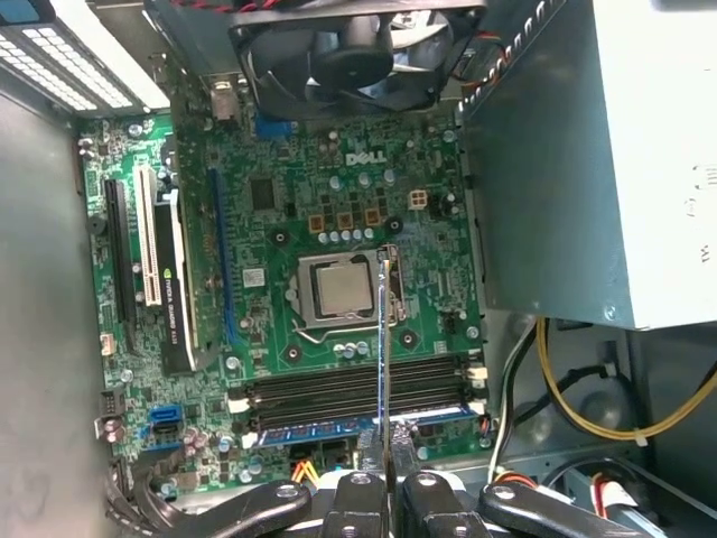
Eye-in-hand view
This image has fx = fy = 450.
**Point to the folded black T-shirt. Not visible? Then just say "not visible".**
not visible

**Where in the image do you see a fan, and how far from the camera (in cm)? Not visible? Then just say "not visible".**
column 346, row 49, 18 cm

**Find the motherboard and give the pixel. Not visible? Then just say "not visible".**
column 290, row 157

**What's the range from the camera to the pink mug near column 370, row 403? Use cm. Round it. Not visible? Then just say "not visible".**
not visible

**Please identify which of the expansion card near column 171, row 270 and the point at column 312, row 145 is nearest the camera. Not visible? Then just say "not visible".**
the expansion card near column 171, row 270

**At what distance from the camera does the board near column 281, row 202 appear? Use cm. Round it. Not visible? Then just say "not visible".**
29 cm

